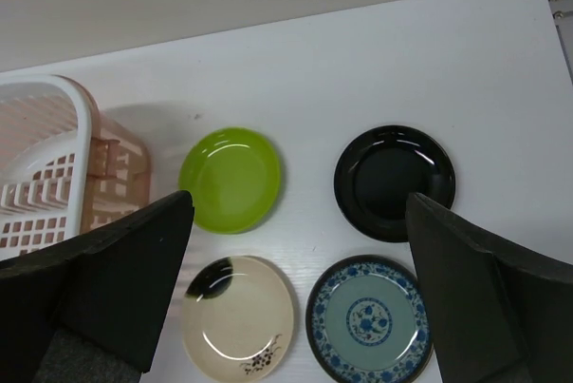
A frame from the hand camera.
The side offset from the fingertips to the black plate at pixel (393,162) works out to 111 millimetres to the right.
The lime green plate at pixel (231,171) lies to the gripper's left.
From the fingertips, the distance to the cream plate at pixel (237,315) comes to 389 millimetres.
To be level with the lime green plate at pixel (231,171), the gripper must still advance 240 millimetres.
